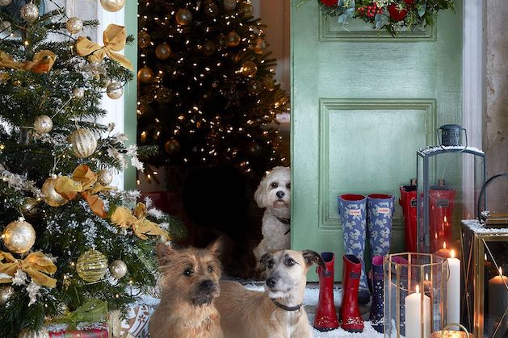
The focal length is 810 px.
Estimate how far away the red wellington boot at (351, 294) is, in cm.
341.0
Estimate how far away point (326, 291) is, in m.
3.434
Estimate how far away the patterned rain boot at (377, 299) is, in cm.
346.5
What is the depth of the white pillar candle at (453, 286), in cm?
312.7
